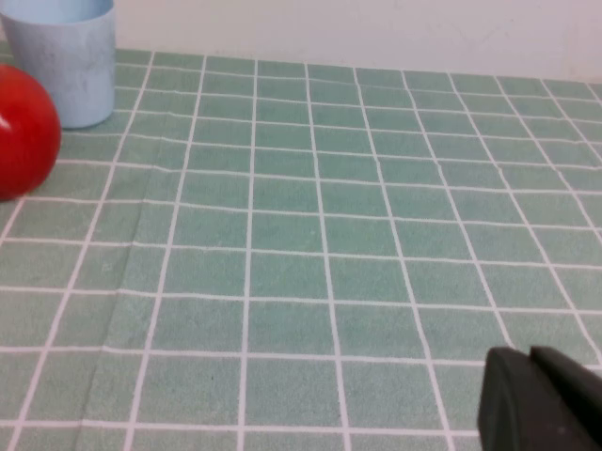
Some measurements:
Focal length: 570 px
Q1. I wonder if the spot at (340, 360) is further away from the camera than the spot at (500, 290).
A1. nope

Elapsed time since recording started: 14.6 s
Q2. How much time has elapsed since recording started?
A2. 14.6 s

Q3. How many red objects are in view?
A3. There is one red object in view.

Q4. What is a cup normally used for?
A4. A cup is normally used for holding drinks.

Q5. Please tell me whether the apple @ (23, 132) or the spot at (518, 408) is farther from the camera.
A5. the apple @ (23, 132)

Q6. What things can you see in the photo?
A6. There is a shiny red round object, a light blue cup-like object, a green tiled surface with pale lines, and a dark gripper part at the lower right.

